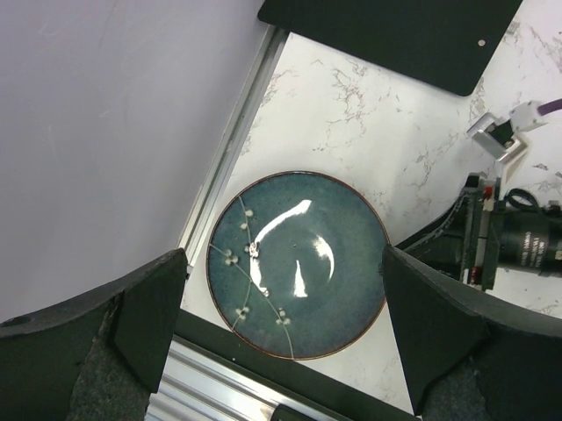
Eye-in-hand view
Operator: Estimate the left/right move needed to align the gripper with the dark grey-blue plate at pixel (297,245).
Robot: Estimate: 0.015 m to the right.
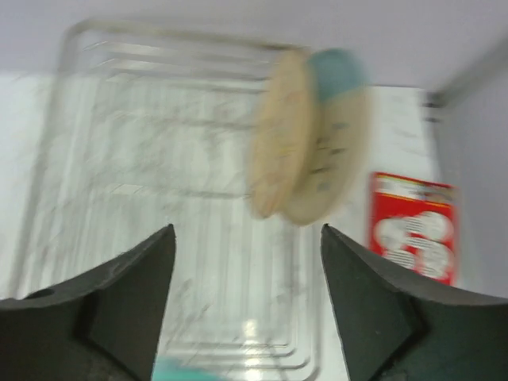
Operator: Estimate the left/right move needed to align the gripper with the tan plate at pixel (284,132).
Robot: Estimate: 0.039 m to the right.
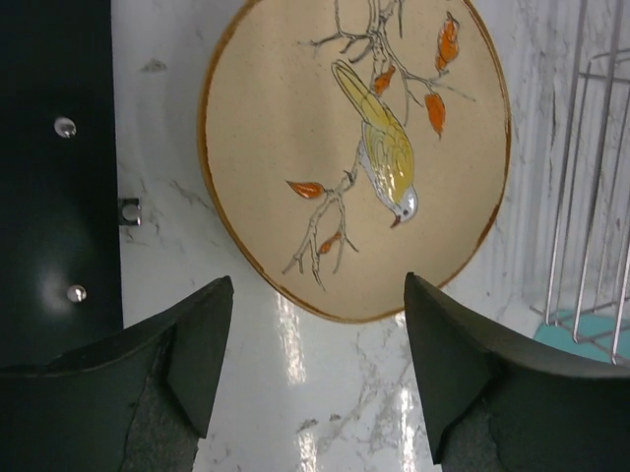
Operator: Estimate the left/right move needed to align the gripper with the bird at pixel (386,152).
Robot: Estimate: 0.042 m to the right.
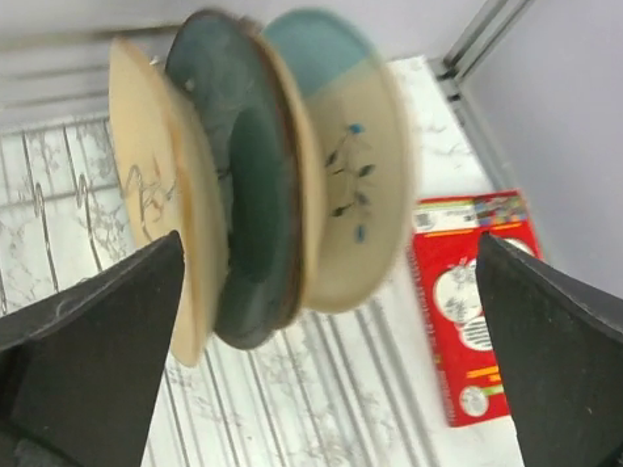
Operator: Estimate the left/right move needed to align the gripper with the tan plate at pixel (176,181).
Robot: Estimate: 0.074 m to the left.
